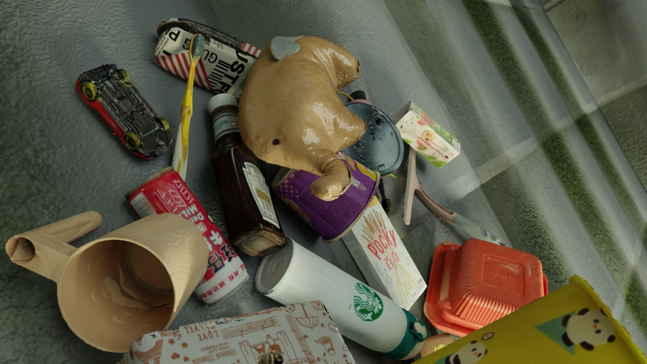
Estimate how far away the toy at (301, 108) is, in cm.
50.2
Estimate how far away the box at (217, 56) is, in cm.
57.3
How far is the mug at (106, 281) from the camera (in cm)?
37.0
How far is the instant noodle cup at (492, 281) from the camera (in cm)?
69.7
